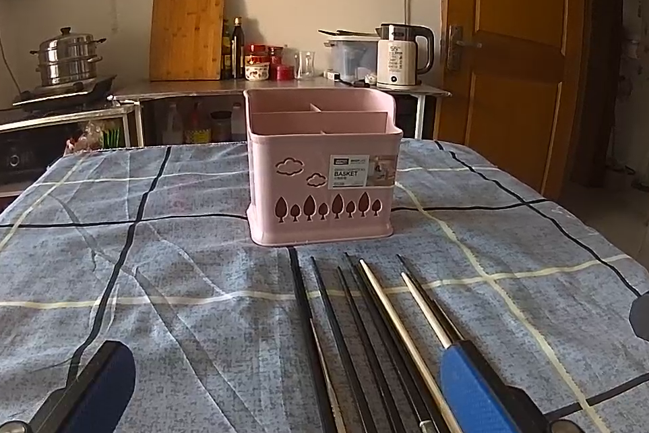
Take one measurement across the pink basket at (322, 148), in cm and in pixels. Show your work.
True span ≈ 14.3 cm
Opposite edges: (249, 167), (396, 163)
Span in the image = sqrt((396 - 249)^2 + (167 - 163)^2) = 147 px
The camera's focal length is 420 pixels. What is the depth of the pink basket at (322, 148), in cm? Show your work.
Depth = focal length * true span / span in the image = 420 * 14.3 / 147 = 40.9 cm
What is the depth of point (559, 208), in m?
0.481
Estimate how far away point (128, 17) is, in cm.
153.9
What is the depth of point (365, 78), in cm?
147.1
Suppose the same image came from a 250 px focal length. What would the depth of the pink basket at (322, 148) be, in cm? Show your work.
Depth = focal length * true span / span in the image = 250 * 14.3 / 147 = 24.3 cm
